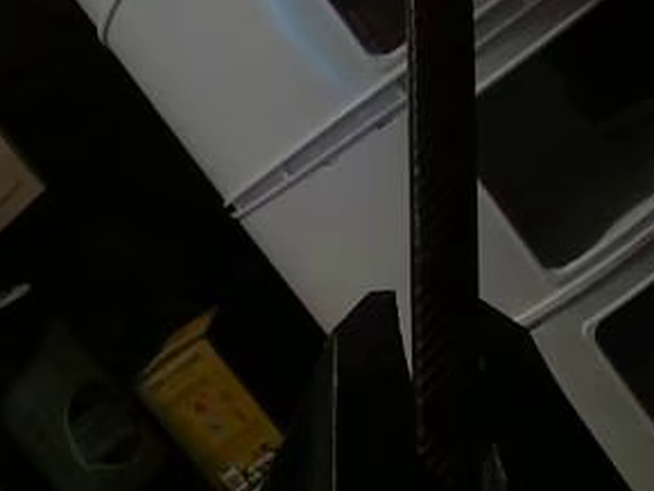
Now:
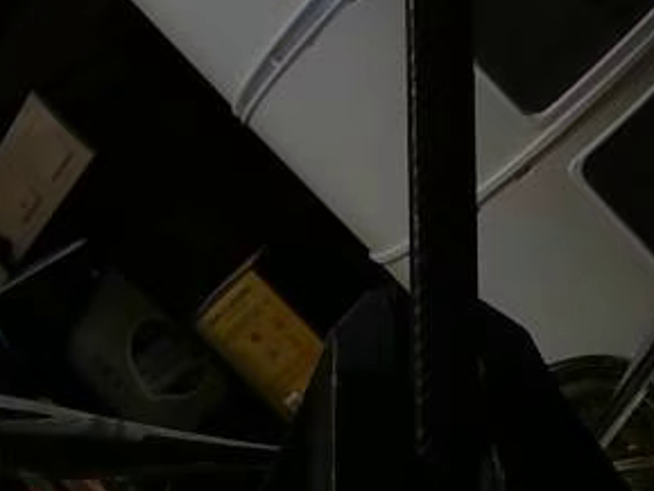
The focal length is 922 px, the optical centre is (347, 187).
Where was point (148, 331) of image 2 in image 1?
[86, 390]
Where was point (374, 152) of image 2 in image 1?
[378, 280]
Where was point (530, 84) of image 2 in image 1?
[549, 237]
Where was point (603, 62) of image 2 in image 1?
[628, 223]
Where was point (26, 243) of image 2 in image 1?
out of view
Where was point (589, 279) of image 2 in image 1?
hidden
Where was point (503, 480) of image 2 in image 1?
on the gripper
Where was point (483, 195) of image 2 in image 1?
hidden
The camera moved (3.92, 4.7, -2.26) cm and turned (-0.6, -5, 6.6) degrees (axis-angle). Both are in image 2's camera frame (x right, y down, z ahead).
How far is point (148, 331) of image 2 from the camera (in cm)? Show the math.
Match in image 1: (86, 390)
Lens distortion: small
With the camera's turn undone = (86, 390) rotated by (0.6, 5, -6.6) degrees = (195, 400)
Parallax in y = 400 - 331 = 69 px
Pixels from centre = 400 - 187 = 213 px
Depth = (focal length * move down - pixels from centre * move ahead) / parallax = (922 * 4.7 - 213 * (-2.26)) / 69 = (4333.4 - (-481.38)) / 69 = 4814.78 / 69 = 69.8 cm
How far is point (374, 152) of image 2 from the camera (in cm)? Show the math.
Match in image 1: (378, 280)
Lens distortion: small
With the camera's turn undone = (378, 280) rotated by (0.6, 5, -6.6) degrees = (469, 262)
Parallax in y = 262 - 152 = 110 px
Pixels from centre = 262 - 187 = 75 px
Depth = (focal length * move down - pixels from centre * move ahead) / parallax = (922 * 4.7 - 75 * (-2.26)) / 110 = (4333.4 - (-169.5)) / 110 = 4502.9 / 110 = 40.9 cm
